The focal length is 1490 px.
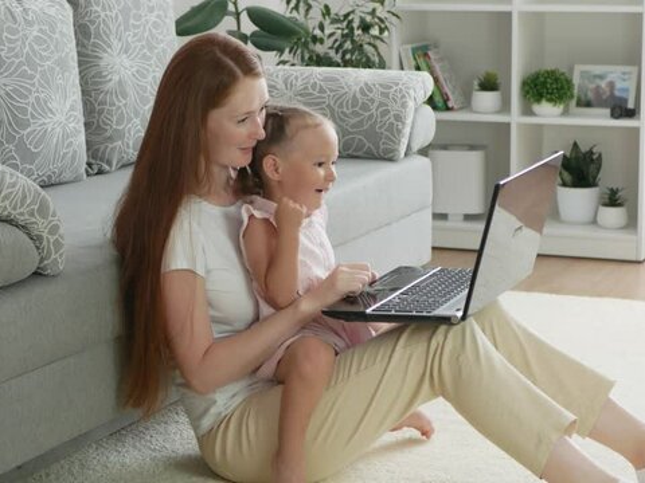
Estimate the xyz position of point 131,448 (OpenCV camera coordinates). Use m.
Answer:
(-0.34, 0.37, 2.64)

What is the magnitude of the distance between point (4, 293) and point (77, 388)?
0.74ft

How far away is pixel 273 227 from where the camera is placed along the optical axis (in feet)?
7.70

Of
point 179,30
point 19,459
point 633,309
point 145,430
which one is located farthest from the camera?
point 179,30

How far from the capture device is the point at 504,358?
90.3 inches

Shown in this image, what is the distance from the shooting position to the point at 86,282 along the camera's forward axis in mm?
2328

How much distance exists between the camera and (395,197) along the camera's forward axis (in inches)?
136

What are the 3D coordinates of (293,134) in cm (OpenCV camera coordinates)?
(-5, -17, 239)

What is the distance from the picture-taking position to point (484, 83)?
14.6 ft

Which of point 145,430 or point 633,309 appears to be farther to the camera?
point 633,309

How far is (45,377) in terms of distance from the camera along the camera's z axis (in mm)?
2273

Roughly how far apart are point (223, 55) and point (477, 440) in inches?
33.7

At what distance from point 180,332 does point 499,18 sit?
2.50 m

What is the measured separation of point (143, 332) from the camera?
236 centimetres

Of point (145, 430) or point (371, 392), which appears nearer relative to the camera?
point (371, 392)

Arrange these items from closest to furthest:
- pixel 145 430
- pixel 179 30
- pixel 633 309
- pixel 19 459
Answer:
1. pixel 19 459
2. pixel 145 430
3. pixel 633 309
4. pixel 179 30

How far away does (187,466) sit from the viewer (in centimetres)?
255

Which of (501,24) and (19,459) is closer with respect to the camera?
(19,459)

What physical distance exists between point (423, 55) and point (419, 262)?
0.93 m

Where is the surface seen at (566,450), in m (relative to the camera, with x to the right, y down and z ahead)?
(0.35, 0.30, 2.16)

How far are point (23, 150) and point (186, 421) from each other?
66 cm

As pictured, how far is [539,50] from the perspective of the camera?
4.47 meters

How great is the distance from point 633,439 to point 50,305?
36.1 inches
